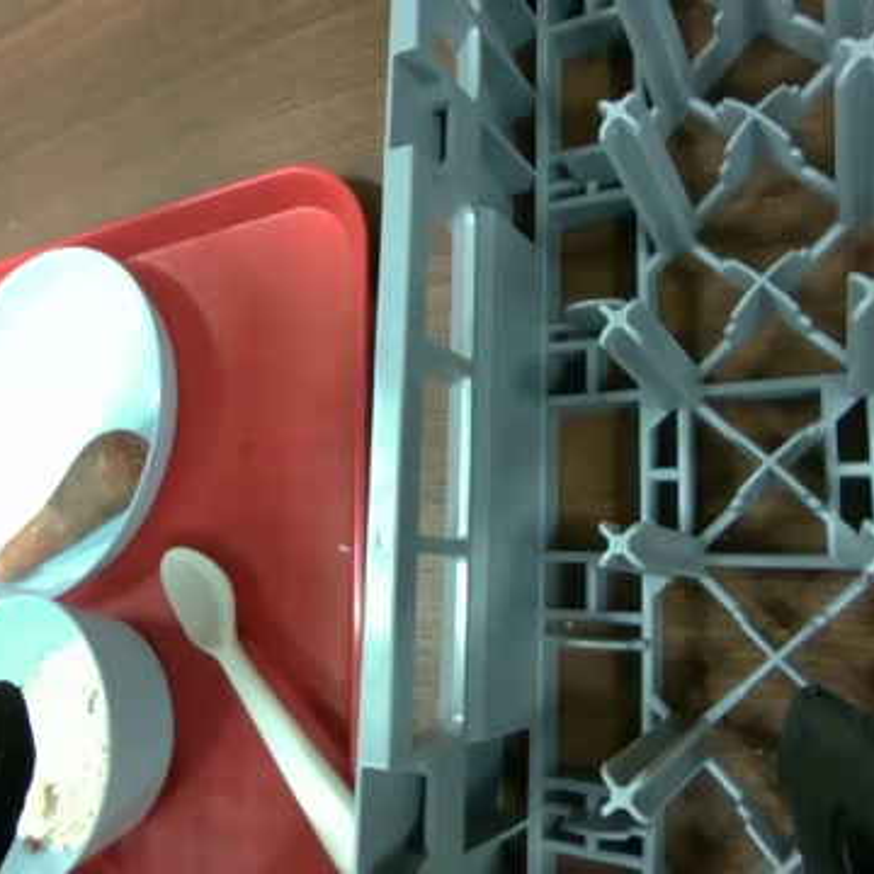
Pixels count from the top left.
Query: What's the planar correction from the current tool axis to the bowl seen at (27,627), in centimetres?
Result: 17.0 centimetres to the left, 15.2 centimetres down
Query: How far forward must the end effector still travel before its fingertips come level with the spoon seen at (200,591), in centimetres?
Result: 20.5 centimetres
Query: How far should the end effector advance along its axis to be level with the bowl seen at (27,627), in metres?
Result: 0.209 metres
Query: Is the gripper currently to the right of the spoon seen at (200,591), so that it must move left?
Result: yes
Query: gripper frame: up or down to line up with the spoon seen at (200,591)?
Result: down
